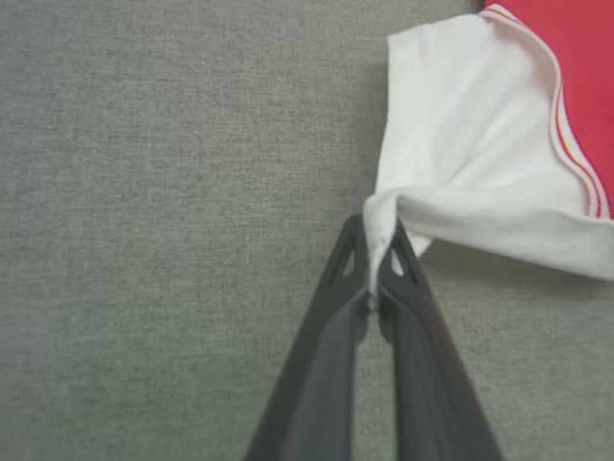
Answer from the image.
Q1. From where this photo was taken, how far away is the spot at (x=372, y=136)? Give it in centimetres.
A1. 15.4 cm

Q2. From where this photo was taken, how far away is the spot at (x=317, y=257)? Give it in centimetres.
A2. 13.9 cm

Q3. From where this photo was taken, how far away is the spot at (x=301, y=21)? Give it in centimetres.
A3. 16.8 cm

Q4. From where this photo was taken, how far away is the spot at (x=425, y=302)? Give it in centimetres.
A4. 7.5 cm

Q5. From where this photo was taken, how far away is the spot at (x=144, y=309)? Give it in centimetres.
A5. 12.8 cm

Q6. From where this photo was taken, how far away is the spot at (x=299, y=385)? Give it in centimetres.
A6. 6.3 cm

